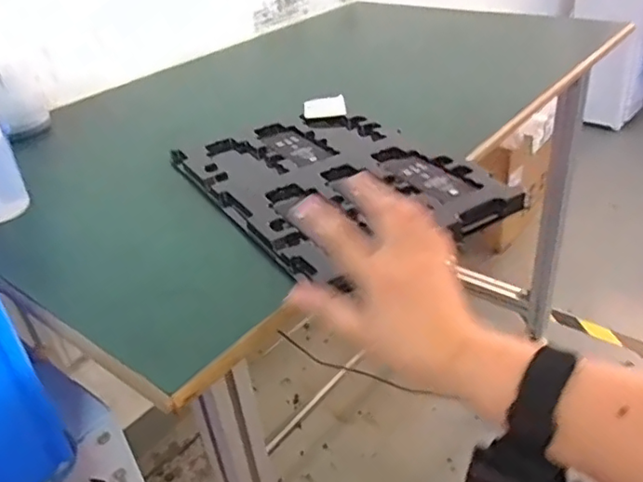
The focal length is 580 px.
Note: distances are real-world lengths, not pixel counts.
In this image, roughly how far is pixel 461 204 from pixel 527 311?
0.921m

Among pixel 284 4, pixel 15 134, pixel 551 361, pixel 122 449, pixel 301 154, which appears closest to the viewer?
pixel 551 361

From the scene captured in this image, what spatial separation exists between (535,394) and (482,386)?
0.115 ft

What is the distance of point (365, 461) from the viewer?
1158 millimetres

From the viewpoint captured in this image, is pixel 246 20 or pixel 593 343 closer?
pixel 246 20

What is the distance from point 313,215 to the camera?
16.02 inches

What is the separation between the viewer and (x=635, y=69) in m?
2.144

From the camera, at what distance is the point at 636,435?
1.001 ft

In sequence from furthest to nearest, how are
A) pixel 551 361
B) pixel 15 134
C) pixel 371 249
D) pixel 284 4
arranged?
pixel 284 4, pixel 15 134, pixel 371 249, pixel 551 361

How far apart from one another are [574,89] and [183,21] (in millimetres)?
716

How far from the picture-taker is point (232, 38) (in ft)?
3.664

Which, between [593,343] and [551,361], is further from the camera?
[593,343]

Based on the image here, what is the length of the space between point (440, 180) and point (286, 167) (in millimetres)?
160

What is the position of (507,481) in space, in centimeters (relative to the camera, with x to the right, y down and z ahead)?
(11.1, 14.3, 34.3)

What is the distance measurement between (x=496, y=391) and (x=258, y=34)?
0.941 meters

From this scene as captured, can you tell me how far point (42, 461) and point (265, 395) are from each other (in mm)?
908

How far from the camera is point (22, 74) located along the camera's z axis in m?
0.776

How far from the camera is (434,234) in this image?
0.420 meters

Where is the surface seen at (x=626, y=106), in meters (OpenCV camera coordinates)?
(1.212, -0.534, 2.283)

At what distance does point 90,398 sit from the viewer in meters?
0.572

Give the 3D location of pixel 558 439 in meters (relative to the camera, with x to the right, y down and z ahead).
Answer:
(0.135, 0.113, 0.329)

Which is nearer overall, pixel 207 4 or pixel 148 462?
pixel 207 4

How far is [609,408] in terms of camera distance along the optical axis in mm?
314
